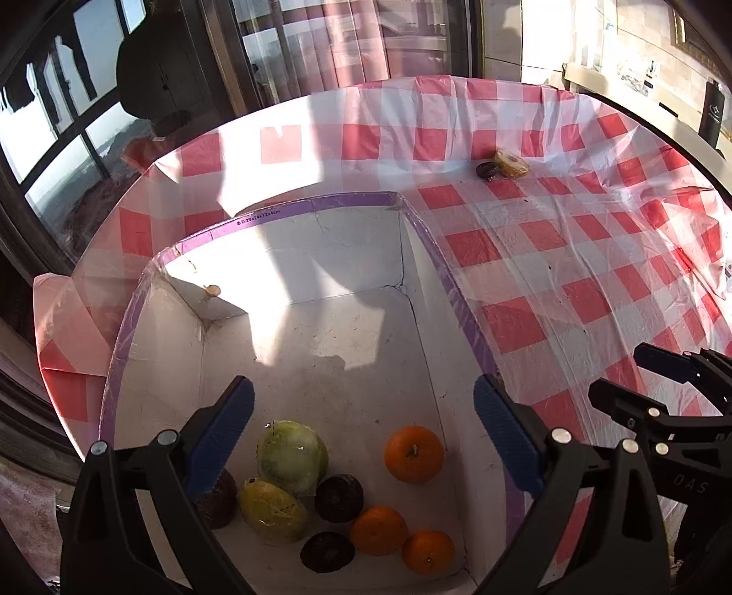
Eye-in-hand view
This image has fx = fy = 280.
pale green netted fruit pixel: (293, 456)
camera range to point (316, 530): 17.4 centimeters
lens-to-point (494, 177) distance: 40.7 centimeters
